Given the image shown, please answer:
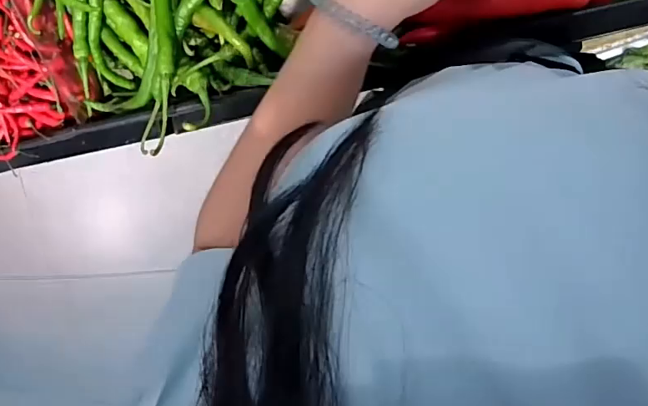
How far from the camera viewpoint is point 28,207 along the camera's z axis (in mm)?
1723

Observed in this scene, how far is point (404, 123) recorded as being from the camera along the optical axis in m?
0.234

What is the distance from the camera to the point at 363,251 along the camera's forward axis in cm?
20.1

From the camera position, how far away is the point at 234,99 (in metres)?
0.440
